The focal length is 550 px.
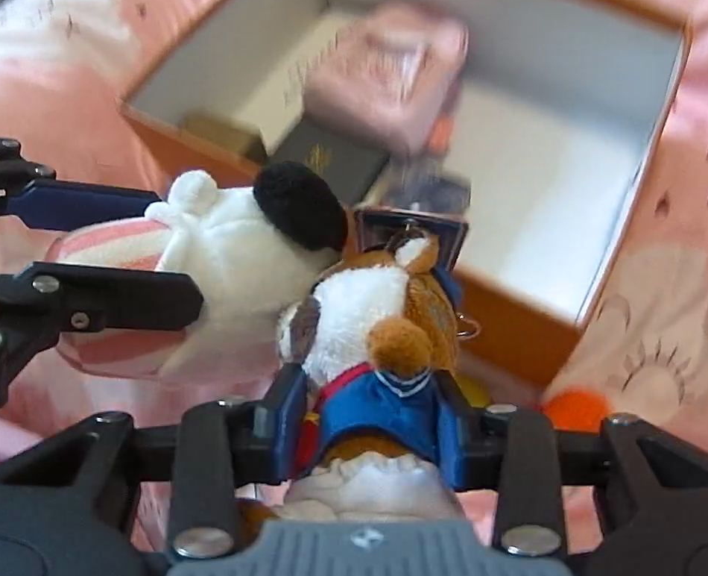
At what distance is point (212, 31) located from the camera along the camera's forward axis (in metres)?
0.348

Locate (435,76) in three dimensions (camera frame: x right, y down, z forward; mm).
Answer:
(55, -141, 352)

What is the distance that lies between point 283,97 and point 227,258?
0.892ft

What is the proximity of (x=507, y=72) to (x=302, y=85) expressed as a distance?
0.160m

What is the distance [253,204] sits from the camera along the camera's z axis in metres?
0.173

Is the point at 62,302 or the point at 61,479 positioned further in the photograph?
the point at 62,302

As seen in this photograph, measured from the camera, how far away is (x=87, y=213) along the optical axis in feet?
0.608

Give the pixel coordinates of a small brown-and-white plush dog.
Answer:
(370, 313)

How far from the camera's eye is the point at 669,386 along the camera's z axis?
301 mm

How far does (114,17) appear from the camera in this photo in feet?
1.398

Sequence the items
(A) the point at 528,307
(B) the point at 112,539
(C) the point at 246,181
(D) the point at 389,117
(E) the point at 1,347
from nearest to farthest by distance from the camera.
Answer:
(B) the point at 112,539 → (E) the point at 1,347 → (A) the point at 528,307 → (C) the point at 246,181 → (D) the point at 389,117

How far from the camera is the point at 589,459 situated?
3.14 inches

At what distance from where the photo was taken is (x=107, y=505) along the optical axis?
67 mm

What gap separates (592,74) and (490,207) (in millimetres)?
123

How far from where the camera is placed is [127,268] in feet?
0.510

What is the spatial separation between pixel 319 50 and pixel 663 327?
0.325m

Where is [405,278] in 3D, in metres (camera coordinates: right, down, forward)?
(0.013, -0.002, 0.148)

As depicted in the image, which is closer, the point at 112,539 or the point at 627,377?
the point at 112,539
